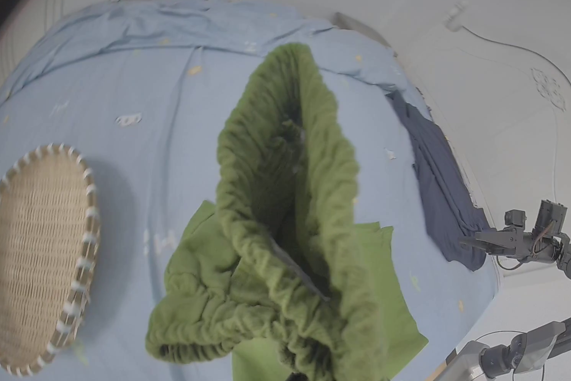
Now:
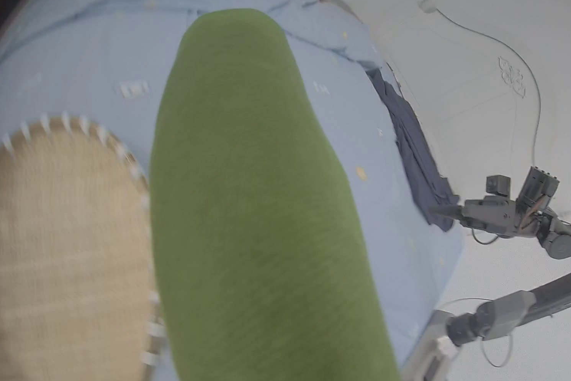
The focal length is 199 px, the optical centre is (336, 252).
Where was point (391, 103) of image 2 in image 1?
[413, 125]
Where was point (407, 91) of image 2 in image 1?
[438, 114]
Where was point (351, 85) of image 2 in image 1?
[361, 107]
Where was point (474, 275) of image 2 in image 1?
[510, 323]
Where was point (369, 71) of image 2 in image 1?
[389, 94]
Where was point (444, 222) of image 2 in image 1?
[473, 257]
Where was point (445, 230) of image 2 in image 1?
[473, 268]
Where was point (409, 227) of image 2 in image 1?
[415, 262]
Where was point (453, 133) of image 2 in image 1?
[489, 157]
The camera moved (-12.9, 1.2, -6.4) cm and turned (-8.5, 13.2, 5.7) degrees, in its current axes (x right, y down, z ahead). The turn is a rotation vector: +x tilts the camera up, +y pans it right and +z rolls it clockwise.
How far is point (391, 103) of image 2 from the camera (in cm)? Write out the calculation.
Same point in image 1: (413, 125)
Lens distortion: too large to triangulate
Depth by eye ≈ 66.2 cm
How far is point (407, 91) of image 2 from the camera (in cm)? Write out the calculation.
Same point in image 1: (438, 114)
Lens distortion: too large to triangulate
Depth by eye ≈ 89.0 cm
